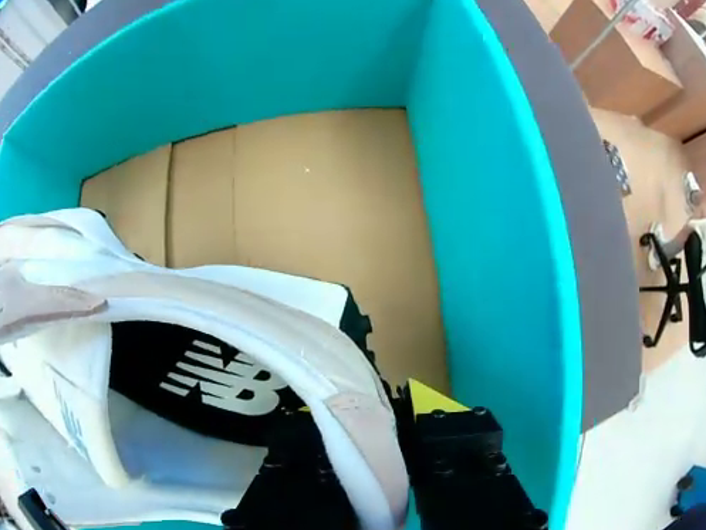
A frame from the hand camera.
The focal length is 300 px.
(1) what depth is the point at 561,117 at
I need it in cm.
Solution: Somewhere near 23.7 cm.
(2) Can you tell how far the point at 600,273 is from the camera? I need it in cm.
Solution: About 21.7 cm from the camera.
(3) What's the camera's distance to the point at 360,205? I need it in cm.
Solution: It's about 21.7 cm away.
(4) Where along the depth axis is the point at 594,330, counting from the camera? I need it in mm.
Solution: 211 mm, roughly.
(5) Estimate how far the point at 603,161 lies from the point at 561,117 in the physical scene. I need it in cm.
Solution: They're about 6.9 cm apart.
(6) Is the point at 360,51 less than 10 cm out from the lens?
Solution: No.
